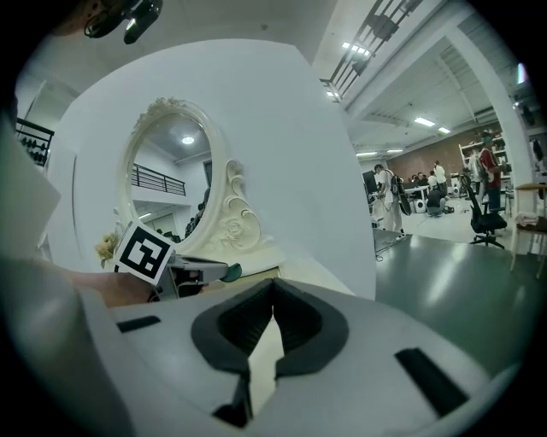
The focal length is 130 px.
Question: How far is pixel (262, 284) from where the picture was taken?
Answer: Around 0.095 m

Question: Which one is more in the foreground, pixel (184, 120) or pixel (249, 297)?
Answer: Pixel (249, 297)

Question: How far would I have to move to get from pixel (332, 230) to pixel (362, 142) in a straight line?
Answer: Around 3.921 m

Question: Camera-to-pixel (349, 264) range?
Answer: Around 0.500 m

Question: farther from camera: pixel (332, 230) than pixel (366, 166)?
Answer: No

